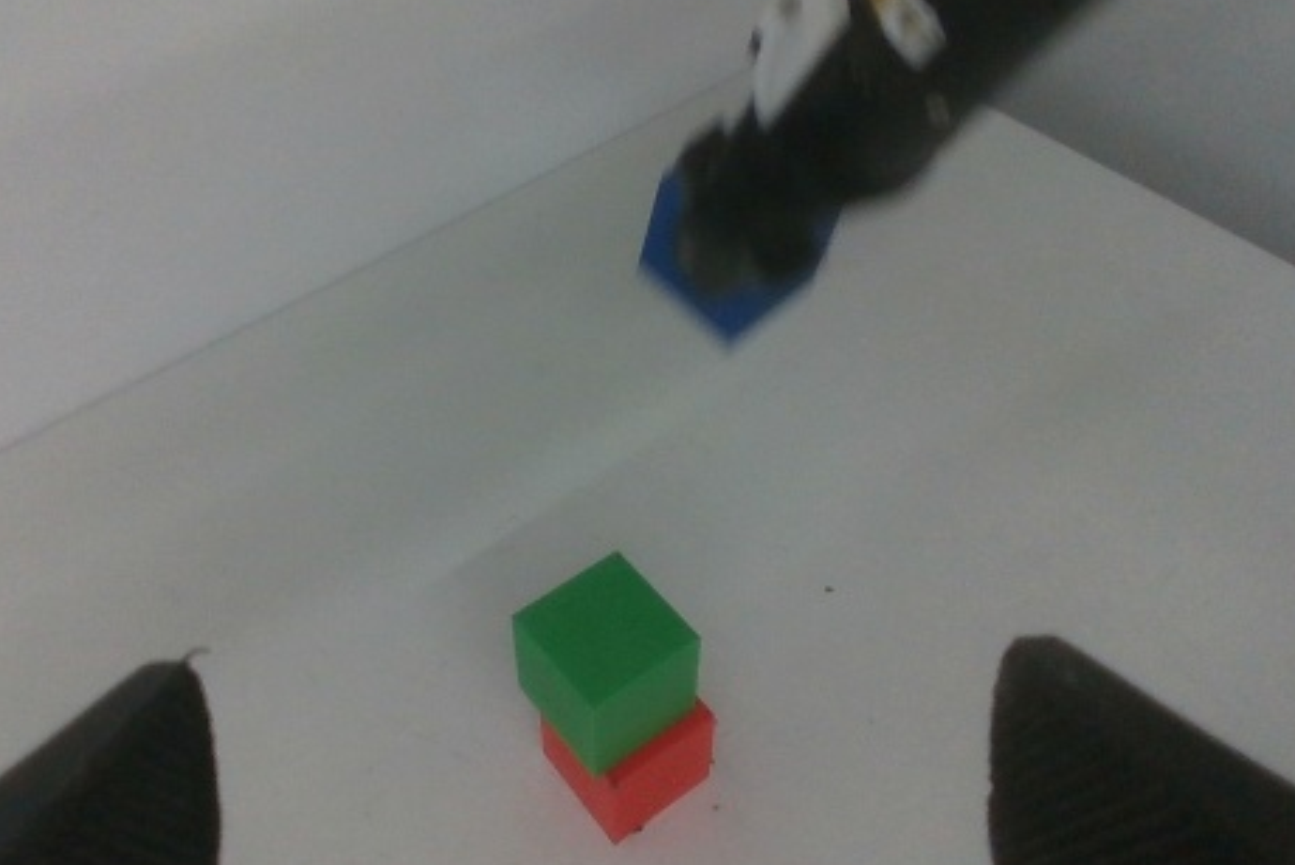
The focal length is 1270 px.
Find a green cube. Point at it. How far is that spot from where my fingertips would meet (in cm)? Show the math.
Where the fingertips would meet: pixel (614, 730), depth ≈ 11.9 cm
Green cube: pixel (606, 643), depth ≈ 45.2 cm
Forward = object depth − fingertip depth = 45.2 − 11.9 = 33.3 cm
Right of the fingertips ≈ 0.8 cm
Down from the fingertips ≈ 5.0 cm
Total distance = √(forward² + right² + down²) = √(33.3² + 0.8² + 5.0²) = 33.7 cm
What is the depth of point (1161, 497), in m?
0.609
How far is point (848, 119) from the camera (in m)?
0.351
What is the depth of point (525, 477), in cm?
64.3
